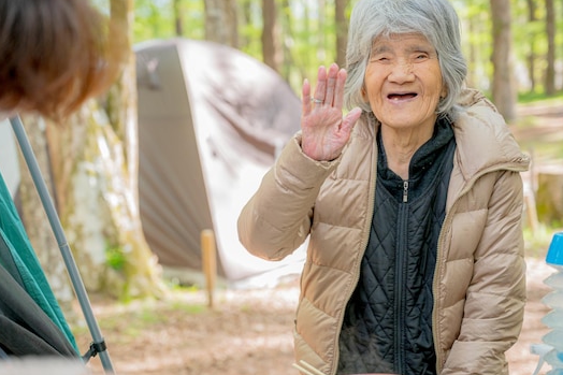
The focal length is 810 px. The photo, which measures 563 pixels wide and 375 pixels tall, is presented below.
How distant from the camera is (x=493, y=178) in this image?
82.3 inches

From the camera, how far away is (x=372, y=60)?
2188 millimetres

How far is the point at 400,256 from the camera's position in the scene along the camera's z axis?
2.13 meters

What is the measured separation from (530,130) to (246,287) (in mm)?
15589

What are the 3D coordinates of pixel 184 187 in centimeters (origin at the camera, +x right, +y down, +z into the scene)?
(-99, 0, 828)

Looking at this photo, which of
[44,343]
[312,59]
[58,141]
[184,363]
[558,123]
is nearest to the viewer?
[44,343]

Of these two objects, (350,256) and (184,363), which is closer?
(350,256)

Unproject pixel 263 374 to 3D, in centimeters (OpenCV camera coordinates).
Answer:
(-13, 132, 575)

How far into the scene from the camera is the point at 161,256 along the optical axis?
8.62 m

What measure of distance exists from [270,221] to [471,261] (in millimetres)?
525

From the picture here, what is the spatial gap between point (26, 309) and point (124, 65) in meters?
0.90

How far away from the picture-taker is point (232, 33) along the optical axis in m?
12.4

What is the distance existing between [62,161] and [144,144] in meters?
1.39

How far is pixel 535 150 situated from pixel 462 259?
694 inches

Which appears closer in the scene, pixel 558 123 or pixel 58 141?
pixel 58 141

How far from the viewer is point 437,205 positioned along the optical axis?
7.06ft

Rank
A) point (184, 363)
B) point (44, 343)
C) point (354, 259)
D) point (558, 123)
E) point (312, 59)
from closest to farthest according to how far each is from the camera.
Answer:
point (44, 343) < point (354, 259) < point (184, 363) < point (558, 123) < point (312, 59)

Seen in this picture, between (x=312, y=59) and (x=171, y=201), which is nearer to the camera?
(x=171, y=201)

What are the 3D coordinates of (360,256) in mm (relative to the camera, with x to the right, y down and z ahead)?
(206, 179, 2123)

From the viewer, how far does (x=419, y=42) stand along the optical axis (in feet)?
7.06

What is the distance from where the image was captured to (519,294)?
2.08 metres

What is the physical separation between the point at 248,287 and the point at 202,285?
49 cm

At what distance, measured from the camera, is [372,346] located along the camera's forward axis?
2.16m
